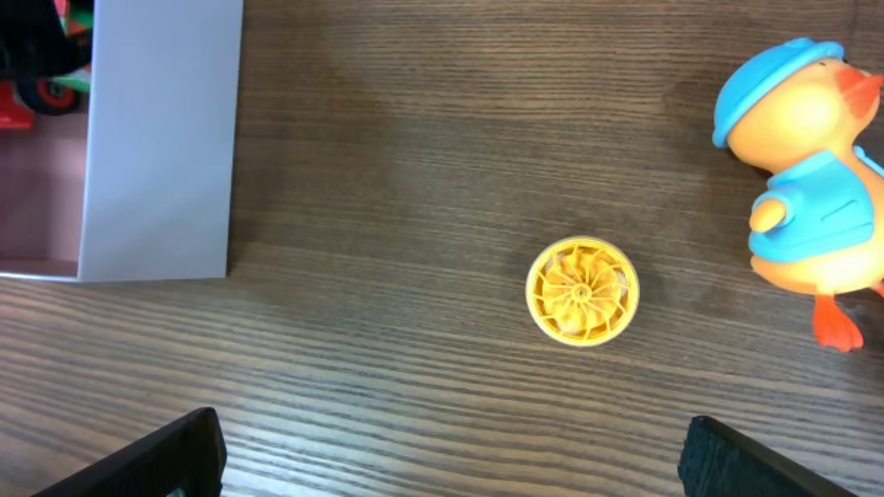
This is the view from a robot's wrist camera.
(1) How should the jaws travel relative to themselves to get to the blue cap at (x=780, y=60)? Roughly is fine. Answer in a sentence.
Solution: Move 13 centimeters to the right, 7 centimeters up and 13 centimeters forward.
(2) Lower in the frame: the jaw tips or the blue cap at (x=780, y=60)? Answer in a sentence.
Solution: The jaw tips are lower in the frame.
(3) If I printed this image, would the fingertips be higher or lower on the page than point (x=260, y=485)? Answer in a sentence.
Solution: In the image, the fingertips appear higher than point (x=260, y=485).
